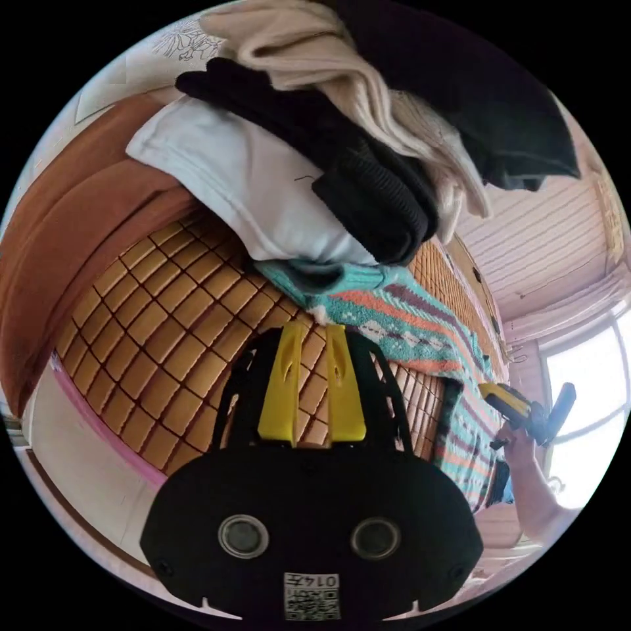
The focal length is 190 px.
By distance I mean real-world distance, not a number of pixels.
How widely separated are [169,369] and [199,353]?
3.2 centimetres

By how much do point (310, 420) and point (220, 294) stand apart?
0.541 ft

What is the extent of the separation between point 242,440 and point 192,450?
0.12 metres

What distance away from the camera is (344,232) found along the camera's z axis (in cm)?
13.4

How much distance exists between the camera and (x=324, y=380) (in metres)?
0.21

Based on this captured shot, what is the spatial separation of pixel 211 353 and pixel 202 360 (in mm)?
11

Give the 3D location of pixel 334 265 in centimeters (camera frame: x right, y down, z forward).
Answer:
(1.2, -4.2, 13.4)

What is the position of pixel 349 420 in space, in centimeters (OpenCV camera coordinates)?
(1.2, 3.8, 6.6)

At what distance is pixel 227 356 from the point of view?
0.16 m

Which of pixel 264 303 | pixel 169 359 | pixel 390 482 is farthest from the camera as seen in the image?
pixel 264 303

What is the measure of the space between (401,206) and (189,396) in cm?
21.5

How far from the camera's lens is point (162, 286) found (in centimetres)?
14.6

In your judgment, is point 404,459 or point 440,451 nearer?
point 404,459

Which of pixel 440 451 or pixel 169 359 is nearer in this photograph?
pixel 169 359

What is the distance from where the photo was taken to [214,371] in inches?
6.01

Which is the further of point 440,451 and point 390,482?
point 440,451

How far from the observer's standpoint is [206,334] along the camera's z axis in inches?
6.25

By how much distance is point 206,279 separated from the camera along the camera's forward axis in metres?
0.17

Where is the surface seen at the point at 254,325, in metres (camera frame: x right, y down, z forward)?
(-0.067, 0.004, 0.187)

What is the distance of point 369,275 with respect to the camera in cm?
15.8

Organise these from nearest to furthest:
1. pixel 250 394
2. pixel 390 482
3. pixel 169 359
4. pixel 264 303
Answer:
pixel 390 482, pixel 250 394, pixel 169 359, pixel 264 303

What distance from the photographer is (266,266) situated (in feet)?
0.61

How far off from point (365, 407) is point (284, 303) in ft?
0.54
